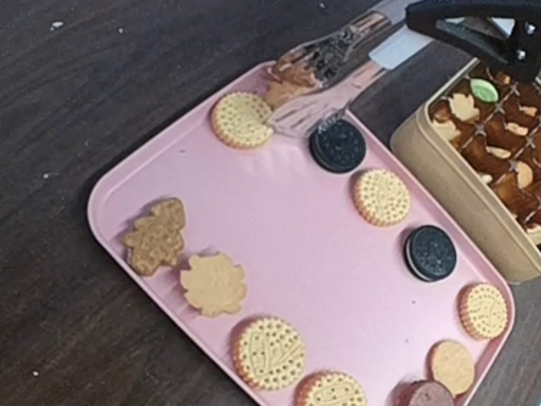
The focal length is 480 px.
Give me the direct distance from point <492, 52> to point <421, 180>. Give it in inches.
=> Straight line: 6.8 inches.
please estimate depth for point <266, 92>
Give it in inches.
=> 15.0 inches from the camera.
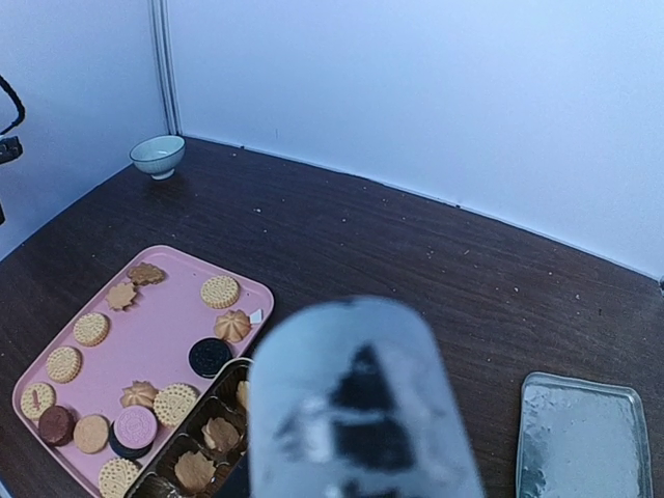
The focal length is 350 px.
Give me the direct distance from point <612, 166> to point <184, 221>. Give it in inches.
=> Straight line: 28.1 inches.
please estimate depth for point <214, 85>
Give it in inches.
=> 27.1 inches from the camera.
